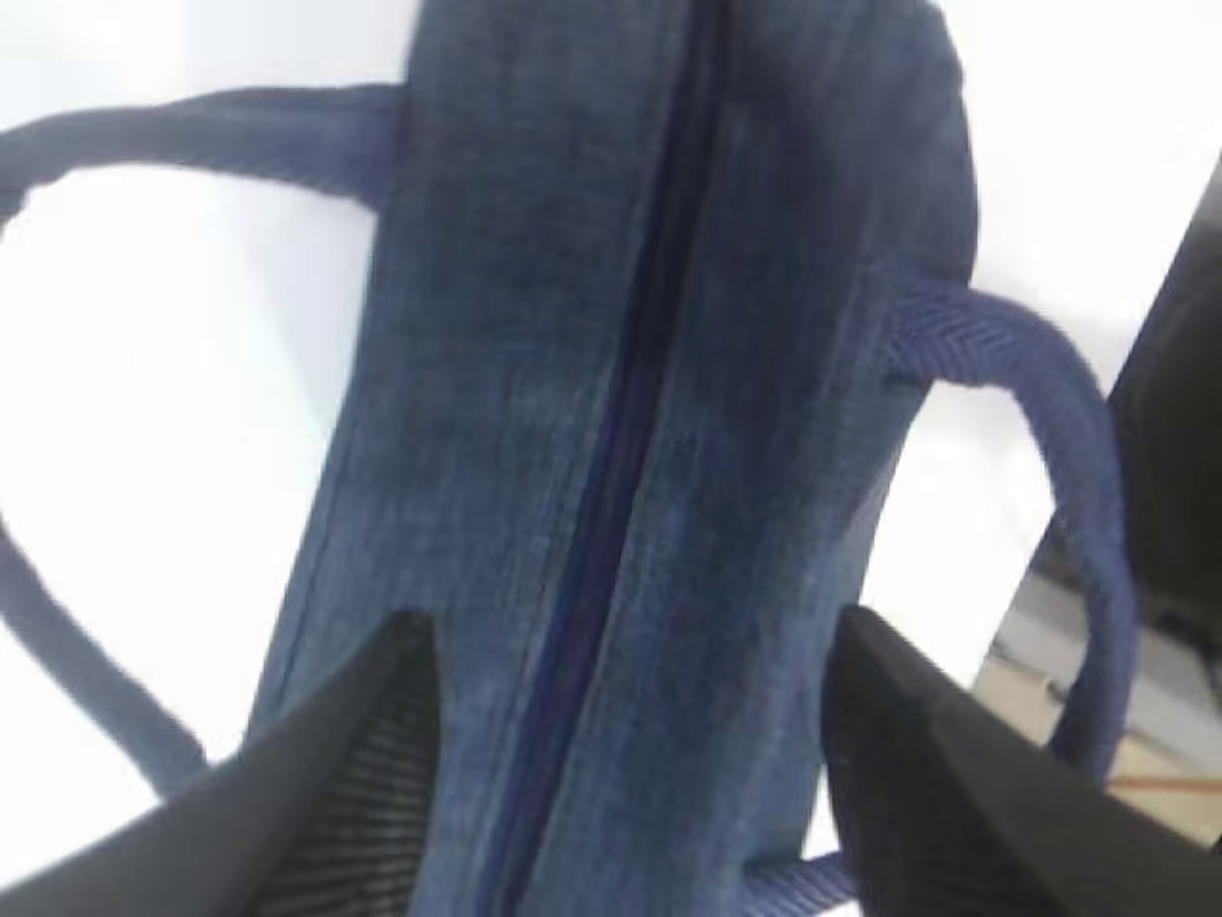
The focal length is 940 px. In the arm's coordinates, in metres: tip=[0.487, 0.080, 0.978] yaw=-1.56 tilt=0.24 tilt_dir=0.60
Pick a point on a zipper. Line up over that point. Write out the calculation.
Zipper: at (541, 730)
Going straight down, the gripper lands at: (703, 413)
Error right in the picture: about -0.022 m
Error up in the picture: about -0.037 m
Picture right, in the arm's axes = (cos(yaw), sin(yaw)) = (cos(-1.56), sin(-1.56)) = (0.011, -1.000)
Picture up, in the arm's axes = (-sin(yaw), cos(yaw)) = (1.000, 0.011)
Move = error right * picture right + error up * picture up = -0.022 * (0.011, -1.000) + (-0.037) * (1.000, 0.011) = (-0.037, 0.022) m
Target = tip + move = (0.487, 0.080) + (-0.037, 0.022) = (0.450, 0.102) m
Length of the move = sqrt((-0.037)^2 + 0.022^2) = 0.043 m
Lined up before the move (within 0.02 m)? 0.043 >= 0.02, so no
